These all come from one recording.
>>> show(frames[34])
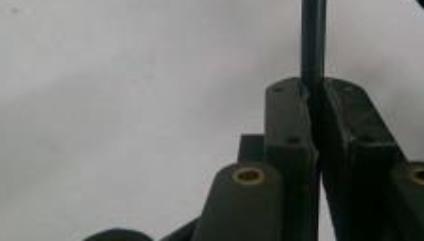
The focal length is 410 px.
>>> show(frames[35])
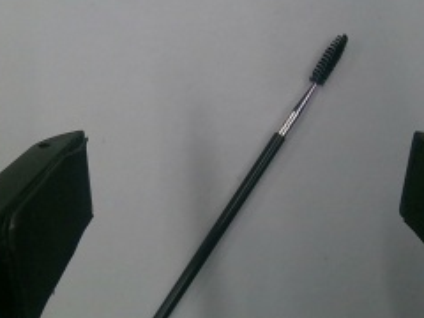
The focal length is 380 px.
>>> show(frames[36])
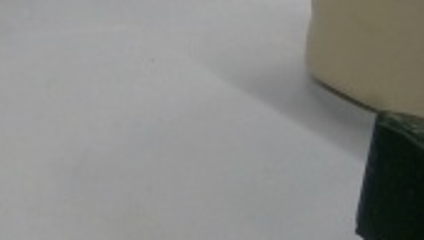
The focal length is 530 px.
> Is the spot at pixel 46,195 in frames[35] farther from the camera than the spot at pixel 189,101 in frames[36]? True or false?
false
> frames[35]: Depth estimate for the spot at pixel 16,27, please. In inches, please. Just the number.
7.6
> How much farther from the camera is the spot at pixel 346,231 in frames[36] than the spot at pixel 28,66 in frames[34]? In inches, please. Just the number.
1.9
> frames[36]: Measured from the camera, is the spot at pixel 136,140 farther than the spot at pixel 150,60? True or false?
false
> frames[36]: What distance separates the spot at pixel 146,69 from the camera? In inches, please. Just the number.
12.5
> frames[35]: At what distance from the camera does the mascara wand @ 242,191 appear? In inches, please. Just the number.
7.1
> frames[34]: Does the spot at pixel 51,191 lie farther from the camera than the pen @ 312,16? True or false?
true
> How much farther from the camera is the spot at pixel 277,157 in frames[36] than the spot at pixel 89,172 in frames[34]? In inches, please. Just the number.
3.6
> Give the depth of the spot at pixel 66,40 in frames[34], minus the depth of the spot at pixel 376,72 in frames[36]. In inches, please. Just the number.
-2.9
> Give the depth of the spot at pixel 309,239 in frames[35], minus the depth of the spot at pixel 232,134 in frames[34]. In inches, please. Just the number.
-1.5
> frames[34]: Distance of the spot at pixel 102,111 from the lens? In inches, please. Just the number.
7.3
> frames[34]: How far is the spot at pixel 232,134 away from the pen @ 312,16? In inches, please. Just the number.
5.3
